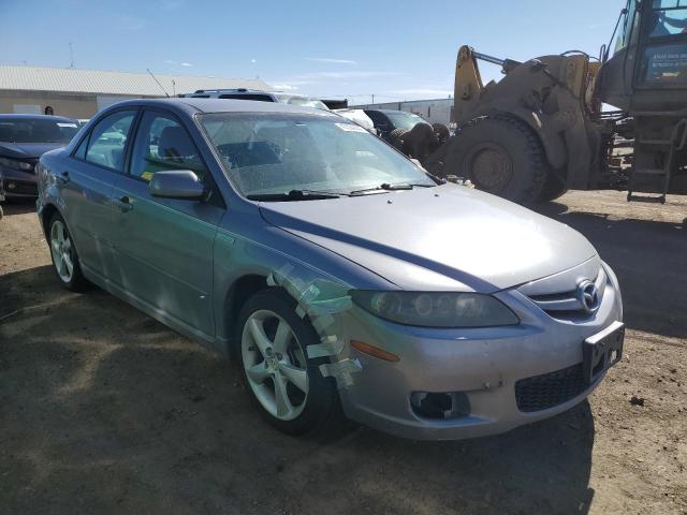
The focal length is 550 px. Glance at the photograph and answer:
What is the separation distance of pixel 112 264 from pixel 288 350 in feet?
6.06

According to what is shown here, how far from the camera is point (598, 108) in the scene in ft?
29.8

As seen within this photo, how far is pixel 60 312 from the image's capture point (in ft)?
14.0

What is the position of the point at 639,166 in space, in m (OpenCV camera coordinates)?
(4.26, -1.31, 7.91)

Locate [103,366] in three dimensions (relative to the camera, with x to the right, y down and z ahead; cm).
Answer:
(-150, 68, 342)

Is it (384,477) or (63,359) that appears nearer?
(384,477)

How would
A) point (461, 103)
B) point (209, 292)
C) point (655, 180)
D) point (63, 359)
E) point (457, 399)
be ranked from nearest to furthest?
point (457, 399)
point (209, 292)
point (63, 359)
point (655, 180)
point (461, 103)

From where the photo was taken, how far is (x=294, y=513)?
7.18 ft

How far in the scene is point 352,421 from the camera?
2.62 m

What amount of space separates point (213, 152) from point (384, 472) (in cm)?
190

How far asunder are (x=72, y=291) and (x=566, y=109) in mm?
7441

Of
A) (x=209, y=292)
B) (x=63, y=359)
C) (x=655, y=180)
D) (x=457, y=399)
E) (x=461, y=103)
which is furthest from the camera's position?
(x=461, y=103)

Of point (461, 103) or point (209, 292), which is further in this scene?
point (461, 103)

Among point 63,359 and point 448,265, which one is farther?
point 63,359

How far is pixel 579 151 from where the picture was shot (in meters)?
8.41

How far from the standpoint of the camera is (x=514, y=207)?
3.46 metres

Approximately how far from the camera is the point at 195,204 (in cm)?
301

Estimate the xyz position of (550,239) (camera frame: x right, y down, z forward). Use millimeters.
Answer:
(1074, -92, 2850)

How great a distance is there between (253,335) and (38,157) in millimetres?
7977

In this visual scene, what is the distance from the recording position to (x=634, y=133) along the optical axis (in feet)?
26.4

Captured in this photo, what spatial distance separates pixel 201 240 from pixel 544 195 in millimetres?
7875

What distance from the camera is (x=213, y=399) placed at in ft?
10.0

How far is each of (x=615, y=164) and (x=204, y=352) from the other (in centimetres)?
763
